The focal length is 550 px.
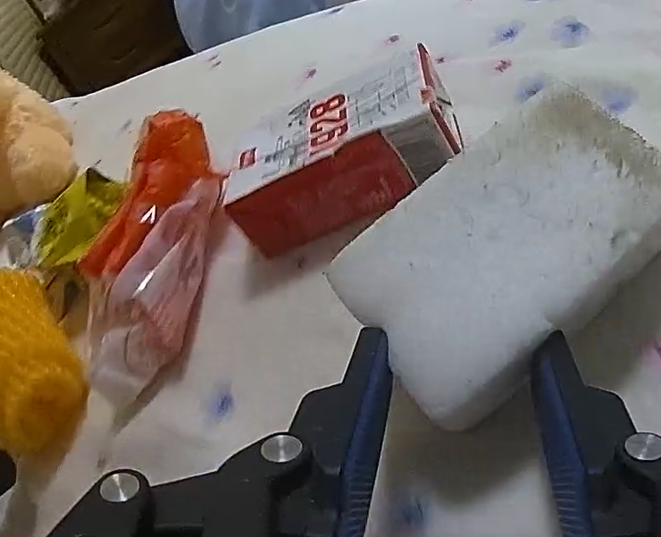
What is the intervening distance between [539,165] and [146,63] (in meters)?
2.181

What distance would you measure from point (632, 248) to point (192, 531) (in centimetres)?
10.0

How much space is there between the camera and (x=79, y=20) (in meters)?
1.817

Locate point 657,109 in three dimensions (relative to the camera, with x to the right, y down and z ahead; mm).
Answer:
(105, -51, 151)

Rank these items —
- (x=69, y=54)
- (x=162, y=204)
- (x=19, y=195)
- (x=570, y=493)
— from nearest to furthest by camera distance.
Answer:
(x=570, y=493), (x=162, y=204), (x=19, y=195), (x=69, y=54)

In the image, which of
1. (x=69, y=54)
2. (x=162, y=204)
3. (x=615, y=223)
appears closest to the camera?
(x=615, y=223)

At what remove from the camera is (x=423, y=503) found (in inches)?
4.95

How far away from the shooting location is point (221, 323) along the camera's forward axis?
205mm

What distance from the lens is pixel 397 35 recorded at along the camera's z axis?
0.879 ft

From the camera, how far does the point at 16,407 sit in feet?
0.625

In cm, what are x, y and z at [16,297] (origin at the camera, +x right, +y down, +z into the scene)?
(-14.3, 1.7, 22.1)

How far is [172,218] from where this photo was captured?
0.212 meters

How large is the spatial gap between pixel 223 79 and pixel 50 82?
187.5 cm

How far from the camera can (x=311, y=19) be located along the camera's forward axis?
13.48 inches

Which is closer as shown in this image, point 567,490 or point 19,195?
point 567,490

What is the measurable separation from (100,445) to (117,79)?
210.2cm

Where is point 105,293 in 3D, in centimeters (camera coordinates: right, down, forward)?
(-8.7, 1.1, 20.0)

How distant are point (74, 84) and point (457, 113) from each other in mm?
2153

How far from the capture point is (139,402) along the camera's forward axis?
0.673 ft

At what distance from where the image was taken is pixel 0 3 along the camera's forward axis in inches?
65.00

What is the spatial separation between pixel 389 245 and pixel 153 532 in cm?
8.3

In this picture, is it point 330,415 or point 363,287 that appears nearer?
point 330,415

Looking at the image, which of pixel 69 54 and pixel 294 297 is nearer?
pixel 294 297
